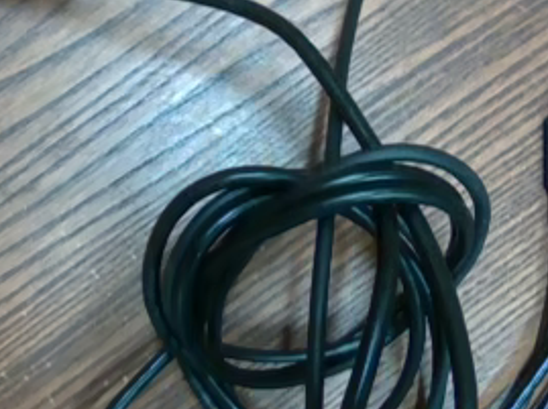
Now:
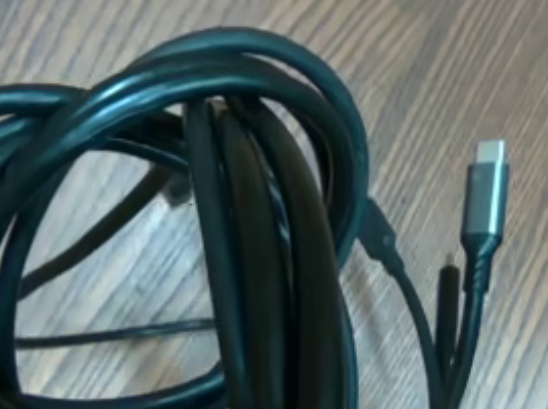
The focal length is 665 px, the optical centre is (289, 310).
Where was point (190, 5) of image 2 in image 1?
out of view
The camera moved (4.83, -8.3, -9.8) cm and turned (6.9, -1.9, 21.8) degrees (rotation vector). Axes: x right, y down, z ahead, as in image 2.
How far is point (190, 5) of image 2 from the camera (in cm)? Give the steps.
Match in image 1: out of view, so can't triangulate
Depth ≈ 32.5 cm
